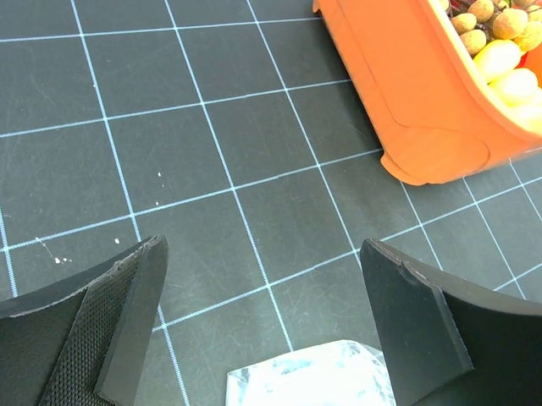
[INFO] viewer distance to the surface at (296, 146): 15.6in
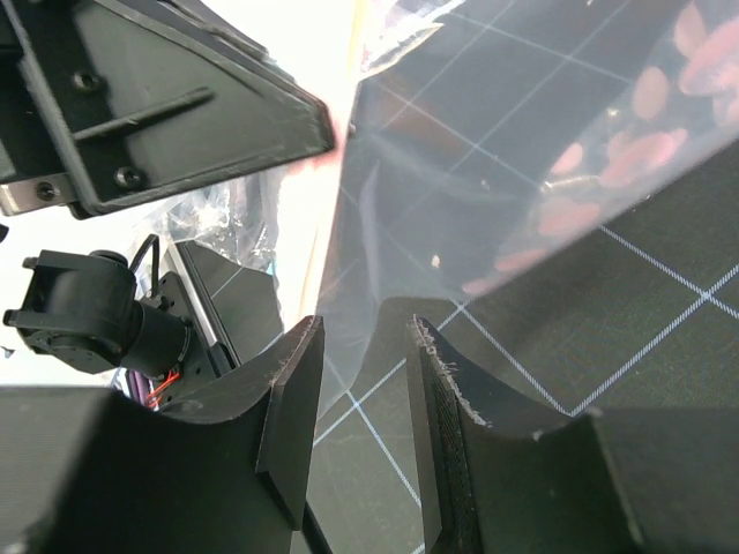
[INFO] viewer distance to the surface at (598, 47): 14.6in
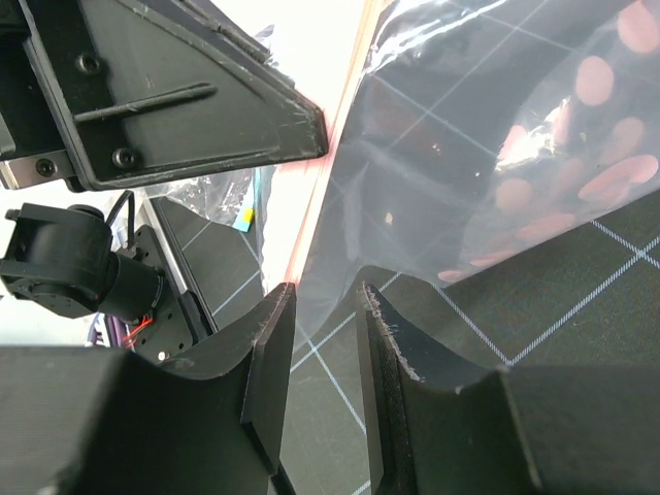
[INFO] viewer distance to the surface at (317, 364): 13.0in
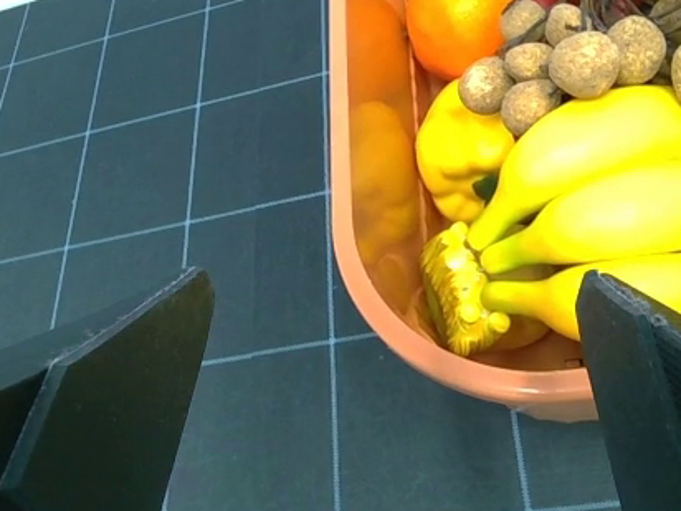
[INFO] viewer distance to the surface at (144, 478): 4.8in
